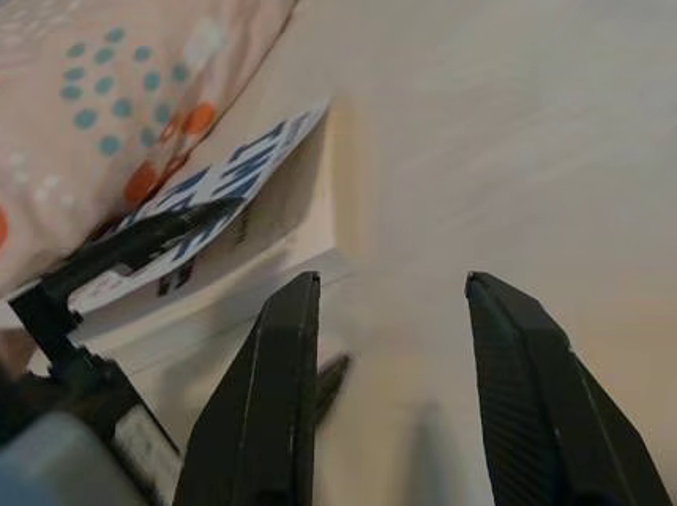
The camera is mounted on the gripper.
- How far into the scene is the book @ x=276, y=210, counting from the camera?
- around 313 millimeters
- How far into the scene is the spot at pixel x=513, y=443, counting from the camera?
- around 86 millimeters
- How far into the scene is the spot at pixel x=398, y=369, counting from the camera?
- around 211 millimeters
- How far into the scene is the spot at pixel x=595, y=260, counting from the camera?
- around 191 millimeters
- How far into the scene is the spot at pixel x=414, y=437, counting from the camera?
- around 191 millimeters
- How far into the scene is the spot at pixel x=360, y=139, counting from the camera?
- around 316 millimeters
